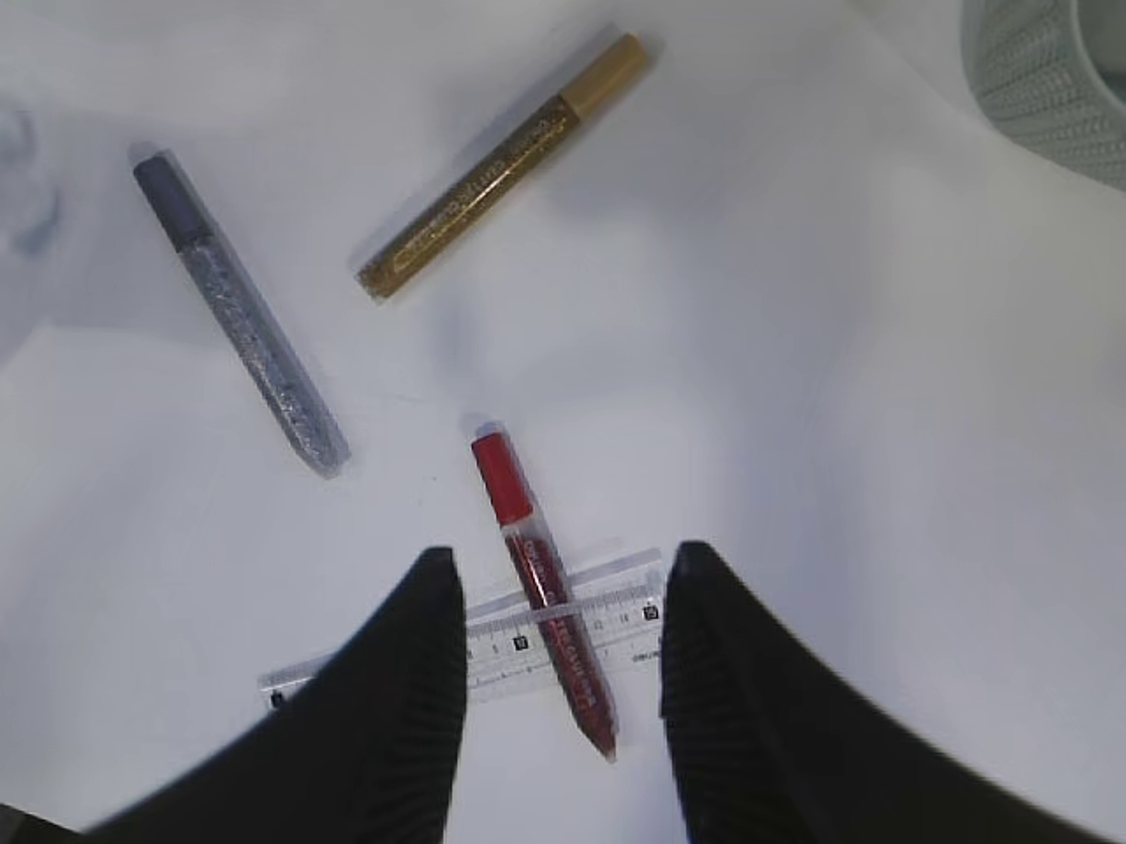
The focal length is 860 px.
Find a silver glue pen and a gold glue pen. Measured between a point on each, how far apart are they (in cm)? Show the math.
Silver glue pen: at (248, 324), depth ≈ 31.7 cm
Gold glue pen: at (616, 69), depth ≈ 30.3 cm
Difference in the image plane ≈ 16.0 cm
Depth difference = 31.7 − 30.3 = 1.4 cm
Distance = √(difference in the image plane² + depth difference²) = √(16.0² + 1.4²) = 16.1 cm
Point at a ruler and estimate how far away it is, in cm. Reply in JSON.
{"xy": [620, 593], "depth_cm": 32.5}
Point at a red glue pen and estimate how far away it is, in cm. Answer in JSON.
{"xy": [525, 535], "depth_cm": 32.1}
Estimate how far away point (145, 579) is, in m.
0.339
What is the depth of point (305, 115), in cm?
31.9
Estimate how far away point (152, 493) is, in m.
0.335
